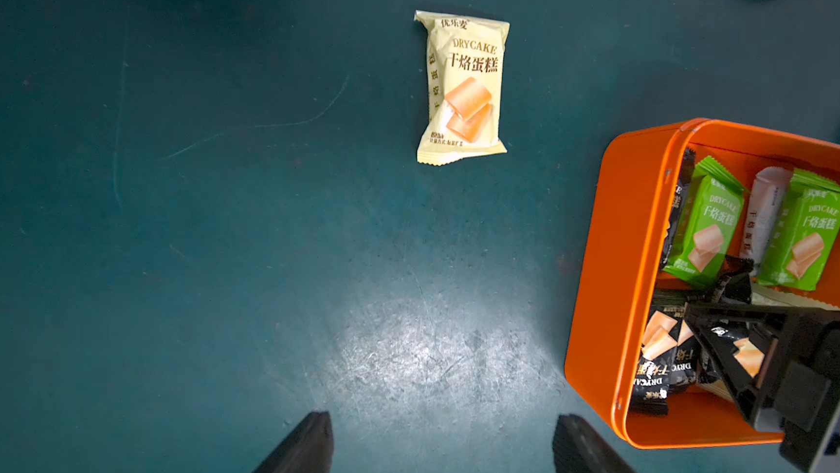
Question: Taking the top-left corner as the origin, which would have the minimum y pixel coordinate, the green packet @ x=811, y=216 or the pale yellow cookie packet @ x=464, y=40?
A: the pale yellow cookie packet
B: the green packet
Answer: A

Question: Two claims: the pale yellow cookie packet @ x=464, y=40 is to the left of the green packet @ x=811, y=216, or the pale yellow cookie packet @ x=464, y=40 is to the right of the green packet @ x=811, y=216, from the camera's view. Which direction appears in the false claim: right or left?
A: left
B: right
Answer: B

